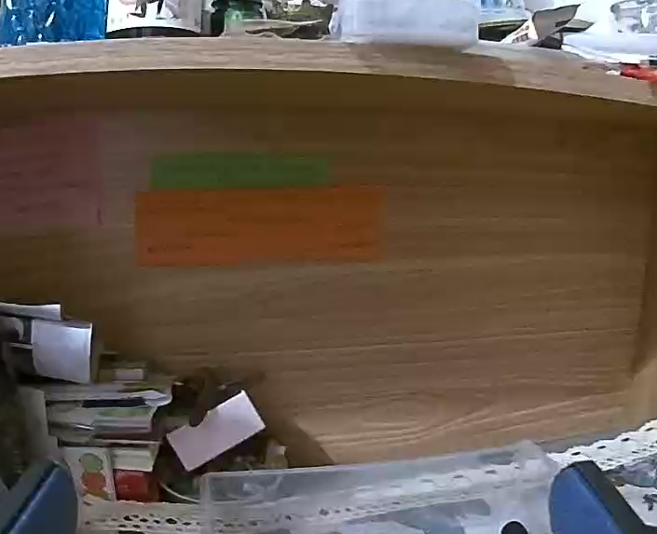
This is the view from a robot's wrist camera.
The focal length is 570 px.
For pixel [461, 450] and pixel [49, 473], how much farther from the camera is the first? Answer in inches. Reply in plain English.
Answer: Pixel [461, 450] is 18.3 in farther back.
Would pixel [213, 476] be more than 20 in from the camera in this shot? Write 1 for yes and 0 for no.
Answer: 0
In terms of distance from the camera, by what margin does pixel [564, 377] exceed pixel [621, 108]? Answer in inches. Reply in plain English.
Answer: Something like 9.7 in.
What's the depth to pixel [335, 91]? Answer in inches. Reply in plain English.
Answer: It's 13.0 in away.
Estimate depth: pixel [410, 89]. Answer in inches. Reply in plain English.
Answer: Maybe 12.2 in.
distance pixel [213, 476] and pixel [335, 91]
Answer in inches. Reply in plain English.
Answer: ~10.5 in
